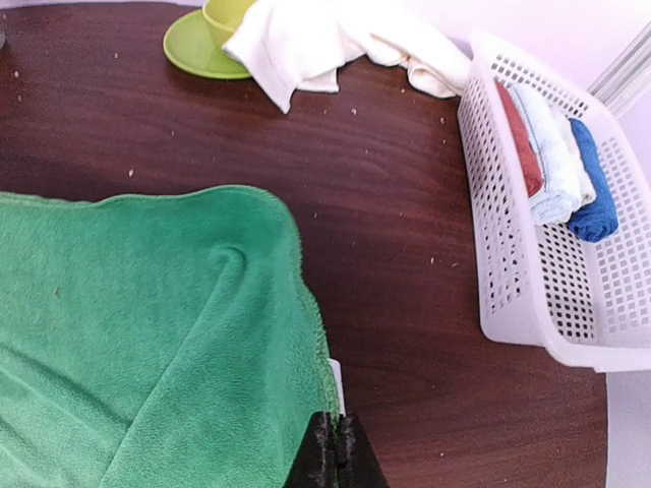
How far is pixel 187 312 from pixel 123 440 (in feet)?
0.305

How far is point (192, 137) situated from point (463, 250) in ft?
0.866

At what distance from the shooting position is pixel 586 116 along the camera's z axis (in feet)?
1.180

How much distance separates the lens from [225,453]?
162 millimetres

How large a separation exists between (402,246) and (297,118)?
15.6 cm

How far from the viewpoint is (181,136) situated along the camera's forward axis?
276 millimetres

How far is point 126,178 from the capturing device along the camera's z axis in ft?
0.809

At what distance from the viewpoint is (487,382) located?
0.252 meters

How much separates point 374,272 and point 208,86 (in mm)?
243

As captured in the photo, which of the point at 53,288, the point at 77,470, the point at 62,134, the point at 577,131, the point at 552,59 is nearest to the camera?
the point at 77,470

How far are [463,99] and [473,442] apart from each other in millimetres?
347

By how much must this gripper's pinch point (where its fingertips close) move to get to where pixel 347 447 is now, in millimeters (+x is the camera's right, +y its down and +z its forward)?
(2, -6, -21)

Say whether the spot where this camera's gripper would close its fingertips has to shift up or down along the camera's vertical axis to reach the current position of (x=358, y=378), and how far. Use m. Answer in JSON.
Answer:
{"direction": "down", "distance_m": 0.042}

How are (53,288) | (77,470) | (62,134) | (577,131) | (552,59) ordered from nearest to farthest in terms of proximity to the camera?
(77,470) < (53,288) < (62,134) < (577,131) < (552,59)

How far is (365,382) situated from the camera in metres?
0.230

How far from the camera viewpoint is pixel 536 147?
0.302 metres

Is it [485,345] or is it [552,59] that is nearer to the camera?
[485,345]

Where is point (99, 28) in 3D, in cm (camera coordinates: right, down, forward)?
(-29.6, -27.2, 31.3)

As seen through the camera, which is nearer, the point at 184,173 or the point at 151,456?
the point at 151,456

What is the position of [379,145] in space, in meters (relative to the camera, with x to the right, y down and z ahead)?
(0.049, -0.094, 0.329)

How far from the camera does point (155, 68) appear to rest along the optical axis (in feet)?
0.997

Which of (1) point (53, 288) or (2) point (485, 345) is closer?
(1) point (53, 288)

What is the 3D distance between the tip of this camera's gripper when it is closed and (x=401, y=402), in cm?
15.9

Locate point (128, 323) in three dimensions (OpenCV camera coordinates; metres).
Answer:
(-0.130, 0.053, 0.193)

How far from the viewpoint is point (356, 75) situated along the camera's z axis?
37.1 cm

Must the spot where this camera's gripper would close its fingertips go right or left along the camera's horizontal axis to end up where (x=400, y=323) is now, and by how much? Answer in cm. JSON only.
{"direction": "right", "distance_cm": 5.2}

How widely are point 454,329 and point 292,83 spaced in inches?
10.84
